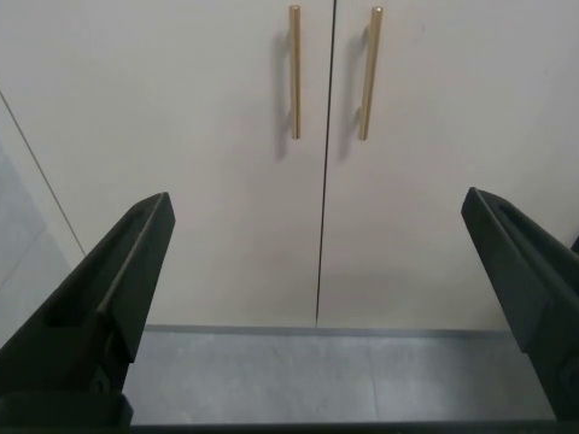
How far back from the lens is the pale cabinet doors at <147, 121> in centimeters? Answer in a sentence.
Answer: Relative to the camera, the pale cabinet doors at <147, 121> sits at a depth of 52.4 cm.
How far back from the lens is the point at <110, 148> in centimeters? Answer in a sentence.
Answer: Relative to the camera, the point at <110, 148> sits at a depth of 55.4 cm.
How far back from the lens is the point at <485, 60> in centimeters? Answer in a sentence.
Answer: Relative to the camera, the point at <485, 60> sits at a depth of 46.6 cm.
How far back from the lens is the point at <288, 25> in centimeters? Answer in a sentence.
Answer: Relative to the camera, the point at <288, 25> sits at a depth of 44.5 cm.
How far back from the lens is the point at <253, 389> in centimeters? Answer in a sentence.
Answer: Relative to the camera, the point at <253, 389> sits at a depth of 80.2 cm.
How far back from the lens is the point at <407, 169> in centimeters? Answer in a sentence.
Answer: Relative to the camera, the point at <407, 169> sits at a depth of 57.3 cm.
